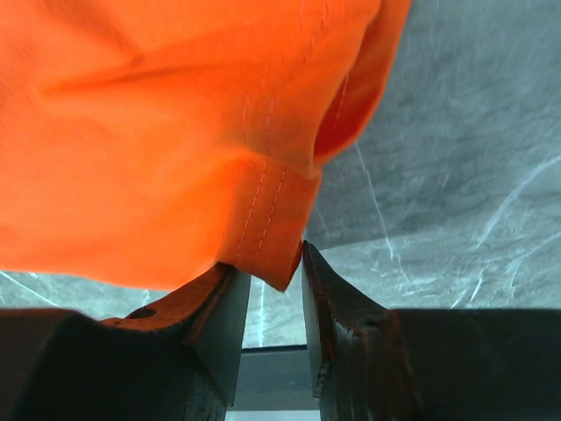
<question>Tell me how far into the scene the point at (x=126, y=64) sits, measured from the camera. No need to be exact.</question>
<answer>10 centimeters.</answer>
<question>how far away is the point at (x=338, y=193) from the camera in this shot
No need to be exact.</question>
<answer>13 centimeters.</answer>
<question>How far back from the lens is the point at (x=102, y=218)? No need to be exact.</question>
<answer>15 centimeters.</answer>
<question>Has the point at (x=523, y=218) got more than 22 centimeters of space between it and the camera?</question>
<answer>No.</answer>
<question>How far does the point at (x=135, y=230) lie from the point of view of this shot? No need to be exact.</question>
<answer>15 centimeters.</answer>
<question>Depth check: is the point at (x=288, y=84) in front of the point at (x=370, y=253) from the camera's point of view?</question>
<answer>Yes.</answer>
<question>Distance from the point at (x=288, y=84) to the point at (x=370, y=253)? No need to be exact.</question>
<answer>9 centimeters.</answer>
<question>Based on this photo, what's the distance between the point at (x=338, y=193) and the point at (x=102, y=218)? No need to be exact.</question>
<answer>10 centimeters.</answer>
